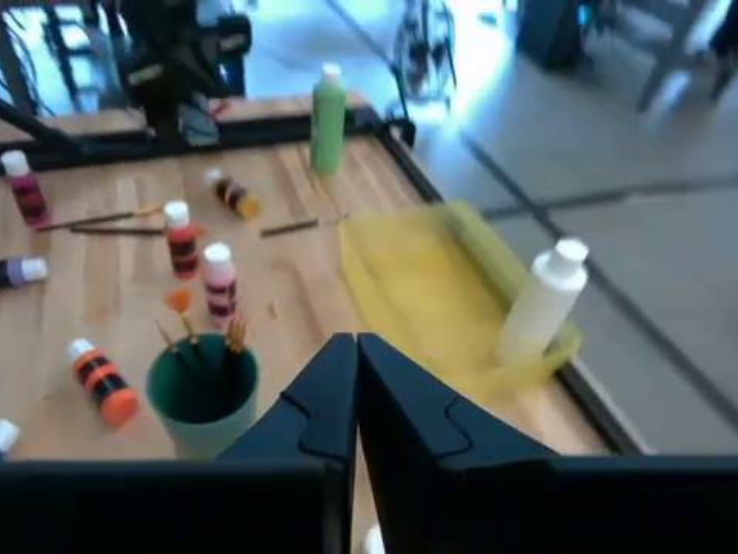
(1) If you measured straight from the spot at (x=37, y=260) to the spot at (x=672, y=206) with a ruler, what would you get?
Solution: Roughly 256.2 cm.
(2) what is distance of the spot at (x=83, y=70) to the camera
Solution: Roughly 261.2 cm.
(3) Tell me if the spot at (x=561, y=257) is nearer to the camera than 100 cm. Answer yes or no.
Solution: Yes.
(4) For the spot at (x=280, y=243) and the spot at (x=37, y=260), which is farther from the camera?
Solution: The spot at (x=280, y=243).
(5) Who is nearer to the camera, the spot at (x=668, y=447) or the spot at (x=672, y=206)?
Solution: The spot at (x=668, y=447).
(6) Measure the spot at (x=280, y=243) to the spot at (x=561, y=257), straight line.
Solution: Roughly 35.8 cm.
